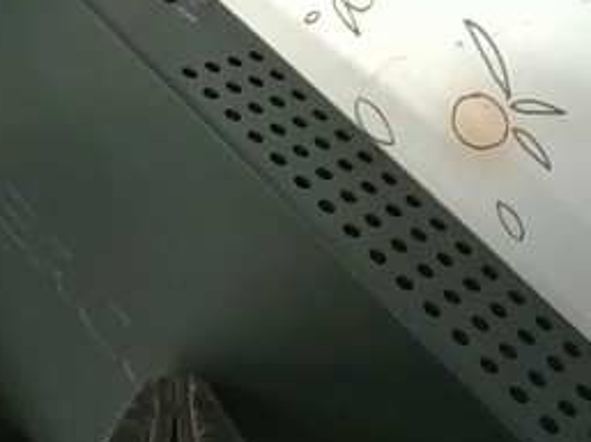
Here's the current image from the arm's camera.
Input: I need to know: is pixel (415,406) nearer the camera than pixel (394,134) is?
Output: yes
Input: Give an estimate of the distance between pixel (224,21) and pixel (196,159). Measure in centimetres.
Output: about 2.9 cm
Input: Measure pixel (387,323) to pixel (205,183), straight line. Measure in centimetres.
Output: about 3.3 cm
